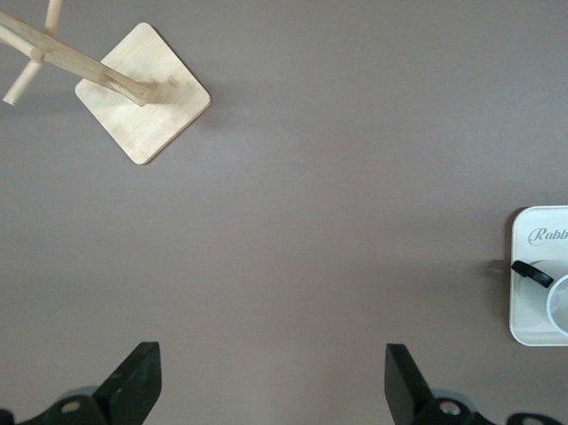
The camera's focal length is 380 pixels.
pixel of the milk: no milk visible
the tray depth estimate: 54.8 cm
